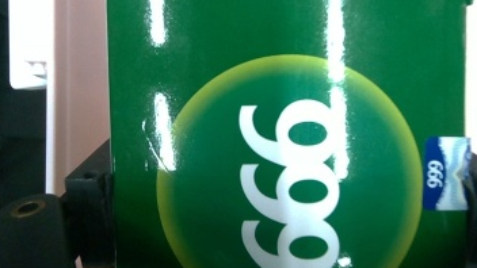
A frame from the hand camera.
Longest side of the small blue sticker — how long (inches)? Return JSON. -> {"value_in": 0.7}
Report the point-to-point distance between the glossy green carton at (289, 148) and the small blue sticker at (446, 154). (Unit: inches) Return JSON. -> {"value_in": 1.4}
